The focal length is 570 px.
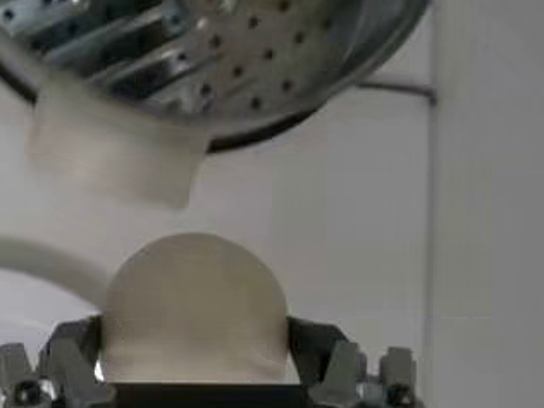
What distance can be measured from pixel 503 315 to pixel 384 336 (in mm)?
100

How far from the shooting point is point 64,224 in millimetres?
436

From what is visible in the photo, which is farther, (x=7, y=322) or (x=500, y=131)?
(x=500, y=131)

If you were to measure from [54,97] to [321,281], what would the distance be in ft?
1.04

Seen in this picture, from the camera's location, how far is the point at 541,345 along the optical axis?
42.8 centimetres

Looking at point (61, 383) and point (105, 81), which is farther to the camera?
point (105, 81)

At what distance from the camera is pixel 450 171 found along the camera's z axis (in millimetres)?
552

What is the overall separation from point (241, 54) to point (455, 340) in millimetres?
303

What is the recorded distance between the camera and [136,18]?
333 millimetres

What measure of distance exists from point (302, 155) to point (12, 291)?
27.2 cm

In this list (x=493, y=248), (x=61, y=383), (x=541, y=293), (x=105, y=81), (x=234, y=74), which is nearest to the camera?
(x=61, y=383)

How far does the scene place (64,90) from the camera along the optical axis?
24.8 centimetres

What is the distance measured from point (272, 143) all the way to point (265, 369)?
1.010 feet

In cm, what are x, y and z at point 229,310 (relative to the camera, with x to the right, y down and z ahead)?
(-1.8, 4.3, 22.9)

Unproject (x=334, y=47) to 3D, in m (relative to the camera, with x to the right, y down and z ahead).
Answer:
(0.039, -0.101, 0.381)

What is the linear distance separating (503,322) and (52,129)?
0.36 meters

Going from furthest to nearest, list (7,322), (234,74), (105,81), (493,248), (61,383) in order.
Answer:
(493,248), (7,322), (234,74), (105,81), (61,383)

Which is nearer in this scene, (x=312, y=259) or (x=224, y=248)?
(x=224, y=248)

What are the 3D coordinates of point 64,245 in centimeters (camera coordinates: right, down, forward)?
(-16.5, 3.3, 43.4)

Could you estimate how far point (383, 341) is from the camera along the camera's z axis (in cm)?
52.2

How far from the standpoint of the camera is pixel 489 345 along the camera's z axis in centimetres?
47.1

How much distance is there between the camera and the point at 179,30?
34.2 cm

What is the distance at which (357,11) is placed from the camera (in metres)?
0.39
